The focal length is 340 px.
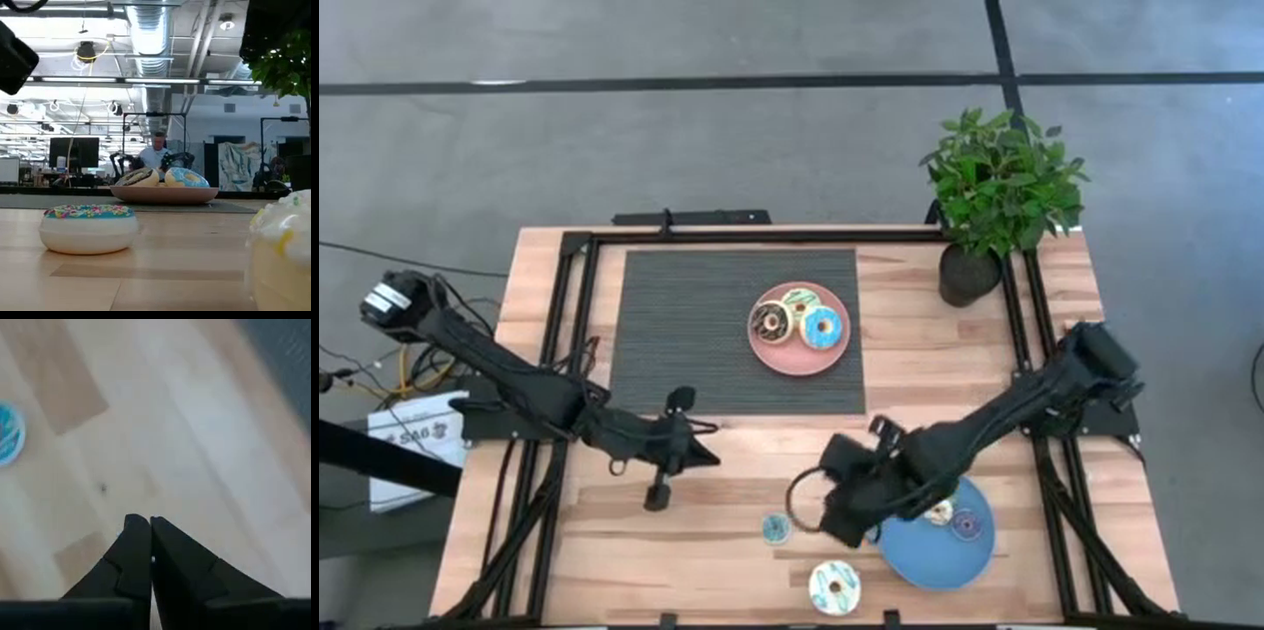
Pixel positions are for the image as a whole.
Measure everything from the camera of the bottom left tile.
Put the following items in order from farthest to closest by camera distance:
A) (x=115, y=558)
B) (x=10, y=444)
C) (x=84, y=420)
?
(x=84, y=420) → (x=10, y=444) → (x=115, y=558)

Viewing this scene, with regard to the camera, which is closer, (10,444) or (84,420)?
(10,444)

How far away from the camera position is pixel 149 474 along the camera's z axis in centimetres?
24.6

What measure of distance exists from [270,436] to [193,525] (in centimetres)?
8.5

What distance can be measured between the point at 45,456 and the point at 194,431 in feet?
0.367

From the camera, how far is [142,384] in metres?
0.252

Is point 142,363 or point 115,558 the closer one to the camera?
point 115,558

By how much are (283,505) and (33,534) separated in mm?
181

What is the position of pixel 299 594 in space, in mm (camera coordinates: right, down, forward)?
(98, 83, 245)

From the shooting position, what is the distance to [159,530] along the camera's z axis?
0.094 m

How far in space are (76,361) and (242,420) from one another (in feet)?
0.436

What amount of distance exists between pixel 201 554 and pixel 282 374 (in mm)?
220

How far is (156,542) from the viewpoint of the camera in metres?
0.087

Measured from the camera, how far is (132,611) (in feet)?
0.117

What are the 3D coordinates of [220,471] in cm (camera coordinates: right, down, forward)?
(4.6, -0.2, 25.0)

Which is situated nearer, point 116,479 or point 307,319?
point 116,479

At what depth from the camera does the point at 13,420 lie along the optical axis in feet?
0.746

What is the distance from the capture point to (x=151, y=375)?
254mm

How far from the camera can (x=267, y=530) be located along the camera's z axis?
0.813 ft

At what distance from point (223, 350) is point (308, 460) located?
101 millimetres

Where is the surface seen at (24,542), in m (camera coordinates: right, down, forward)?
(-0.096, 0.050, 0.236)

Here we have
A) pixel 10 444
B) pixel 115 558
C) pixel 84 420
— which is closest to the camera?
pixel 115 558

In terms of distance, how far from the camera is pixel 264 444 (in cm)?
25.4
